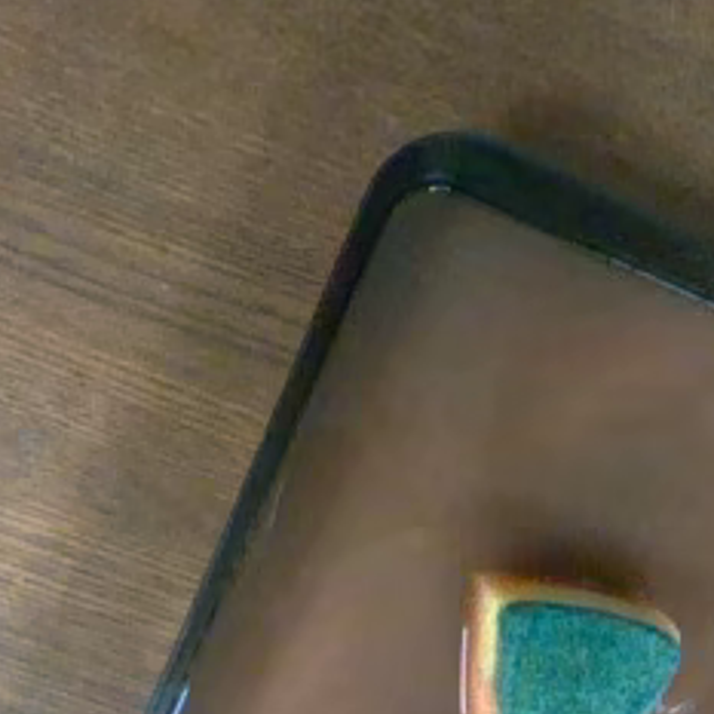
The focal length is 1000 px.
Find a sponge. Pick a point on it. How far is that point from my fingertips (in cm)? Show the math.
Where the fingertips would meet: at (455, 599), depth ≈ 9.5 cm
Sponge: at (571, 648), depth ≈ 26.1 cm
Ahead = object depth − fingertip depth = 26.1 − 9.5 = 16.6 cm
Right of the fingertips ≈ 2.9 cm
Down from the fingertips ≈ 7.1 cm
Straight-line distance = √(ahead² + right² + down²) = √(16.6² + 2.9² + 7.1²) = 18.3 cm
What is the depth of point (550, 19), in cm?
31.3
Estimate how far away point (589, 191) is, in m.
0.268
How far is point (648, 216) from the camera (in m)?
0.269
